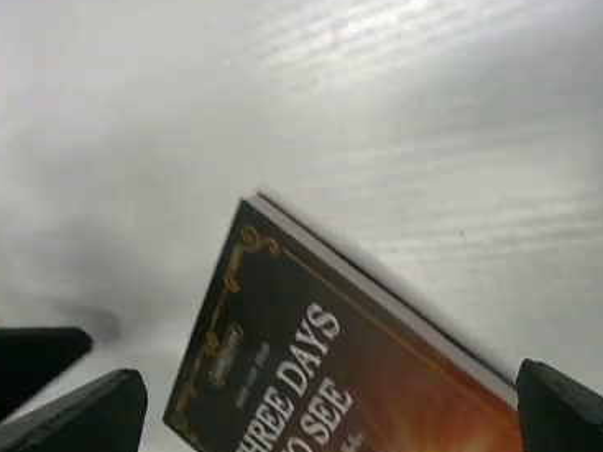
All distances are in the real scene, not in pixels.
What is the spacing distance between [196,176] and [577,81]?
0.15m

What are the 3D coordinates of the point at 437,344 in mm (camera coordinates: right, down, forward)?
(47, 41, 217)

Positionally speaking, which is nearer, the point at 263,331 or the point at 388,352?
the point at 388,352

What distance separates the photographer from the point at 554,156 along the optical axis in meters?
0.18

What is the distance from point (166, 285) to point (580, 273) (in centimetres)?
18.2

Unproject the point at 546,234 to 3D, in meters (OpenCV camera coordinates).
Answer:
(0.073, 0.002, 0.190)

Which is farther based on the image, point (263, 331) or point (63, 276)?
point (63, 276)

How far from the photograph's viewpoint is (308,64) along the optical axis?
0.22 metres

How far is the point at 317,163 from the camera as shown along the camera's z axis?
0.23 meters

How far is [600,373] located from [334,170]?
0.11m

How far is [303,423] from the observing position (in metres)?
0.27

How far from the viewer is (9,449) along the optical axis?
3.75 inches

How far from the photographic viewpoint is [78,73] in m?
0.28

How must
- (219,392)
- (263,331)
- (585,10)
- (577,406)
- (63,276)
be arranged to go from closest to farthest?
(577,406) < (585,10) < (263,331) < (219,392) < (63,276)

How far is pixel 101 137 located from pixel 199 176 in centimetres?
5.4

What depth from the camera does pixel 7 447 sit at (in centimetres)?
9.6

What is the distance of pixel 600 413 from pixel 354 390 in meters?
0.15

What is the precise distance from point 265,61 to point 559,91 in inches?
3.88

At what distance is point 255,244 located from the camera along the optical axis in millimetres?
248

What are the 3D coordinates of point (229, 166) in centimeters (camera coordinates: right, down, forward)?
(-2.7, -2.2, 25.3)

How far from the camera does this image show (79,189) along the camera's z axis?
309 mm

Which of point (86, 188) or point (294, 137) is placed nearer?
point (294, 137)

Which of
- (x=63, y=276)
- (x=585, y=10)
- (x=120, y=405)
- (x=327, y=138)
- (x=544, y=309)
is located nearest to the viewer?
(x=120, y=405)
